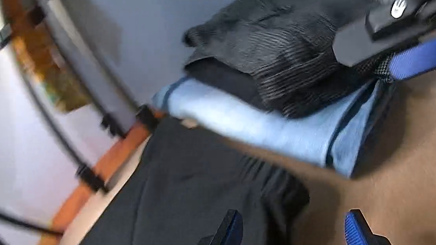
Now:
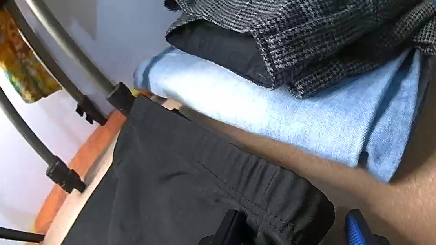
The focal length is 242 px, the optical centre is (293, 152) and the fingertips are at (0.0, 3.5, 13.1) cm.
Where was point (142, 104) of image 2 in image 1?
[166, 122]
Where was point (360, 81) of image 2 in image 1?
[329, 106]
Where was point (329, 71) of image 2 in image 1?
[307, 100]
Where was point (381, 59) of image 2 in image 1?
[347, 89]
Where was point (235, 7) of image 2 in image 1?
[240, 52]
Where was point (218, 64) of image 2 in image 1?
[227, 92]
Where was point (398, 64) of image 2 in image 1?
[361, 92]
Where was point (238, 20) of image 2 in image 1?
[242, 63]
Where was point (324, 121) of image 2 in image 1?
[302, 135]
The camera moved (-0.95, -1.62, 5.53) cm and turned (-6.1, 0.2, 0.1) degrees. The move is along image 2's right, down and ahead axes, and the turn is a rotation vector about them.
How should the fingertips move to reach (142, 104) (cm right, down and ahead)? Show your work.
In image 1: (166, 122)
Lens distortion: too large to triangulate
Depth ≈ 17.3 cm
Right of the camera ≈ -12.8 cm
Down from the camera ≈ -4.0 cm
Offset = (right, down, depth) - fingertips = (-12.8, -4.0, 17.3) - (0.0, 3.5, 13.1) = (-12.8, -7.5, 4.2) cm
Would closing now pinch that exact spot? no
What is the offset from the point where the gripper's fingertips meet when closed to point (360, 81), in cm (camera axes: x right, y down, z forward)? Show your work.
In image 1: (329, 106)
Lens distortion: small
With the camera's turn undone = (329, 106) rotated by (6.1, -0.2, -0.1) degrees = (329, 79)
Disparity in x = 329 - 360 = -31 px
Pixels from centre = 329 - 293 = 36 px
Depth = (focal length * move right - pixels from centre * move ahead) / disparity = (242 * (-0.95) - 36 * 5.53) / (-31) = (-229.9 - 199.08) / (-31) = -428.98 / (-31) = 13.8 cm
Right of the camera ≈ 4.1 cm
Down from the camera ≈ -4.3 cm
Offset = (right, down, depth) - fingertips = (4.1, -4.3, 13.8) - (0.0, 3.5, 13.1) = (4.1, -7.8, 0.7) cm
Would closing now pinch that exact spot? no
